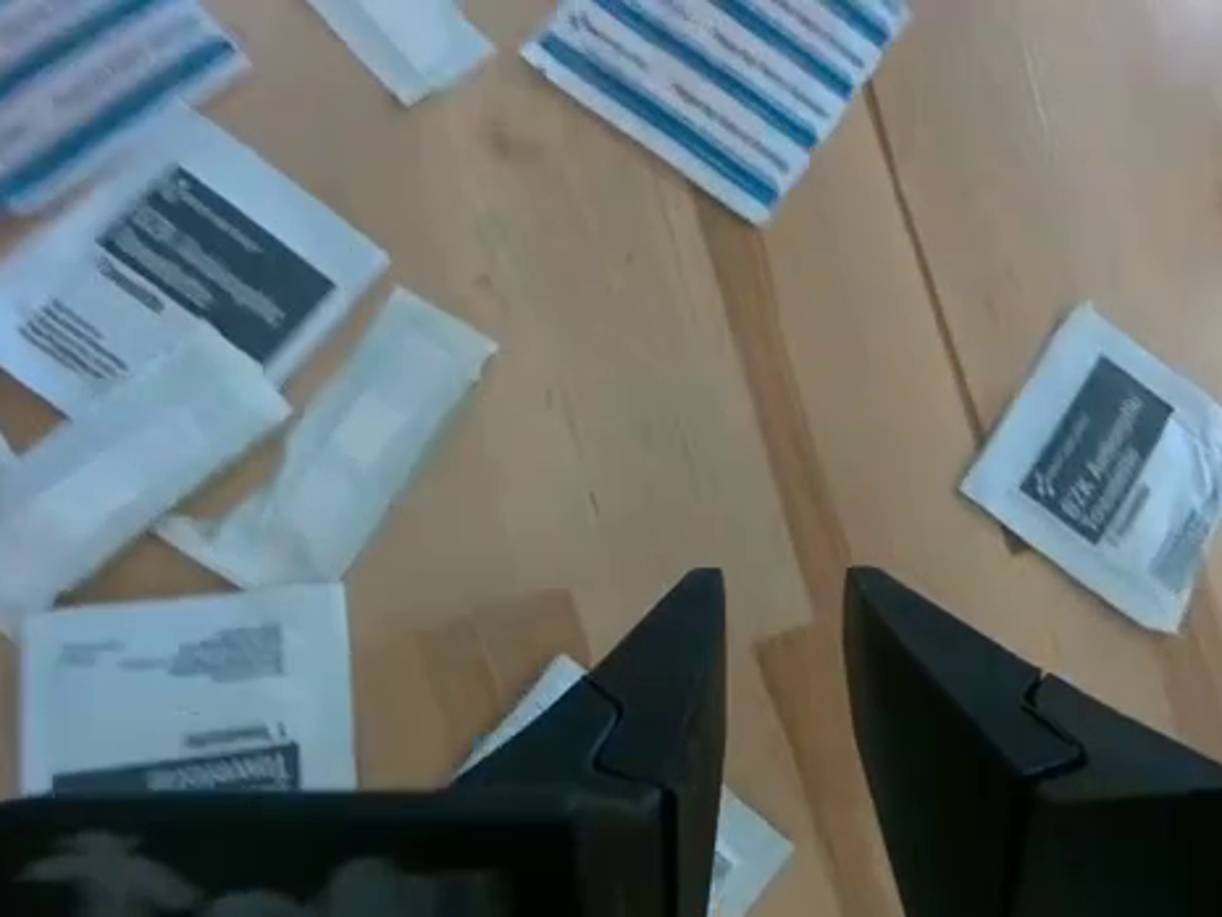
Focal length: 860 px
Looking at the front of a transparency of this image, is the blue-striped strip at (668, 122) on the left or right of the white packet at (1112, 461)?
left
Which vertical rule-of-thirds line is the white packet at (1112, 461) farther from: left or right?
left
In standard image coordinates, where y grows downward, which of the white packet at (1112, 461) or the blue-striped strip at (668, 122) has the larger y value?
the white packet
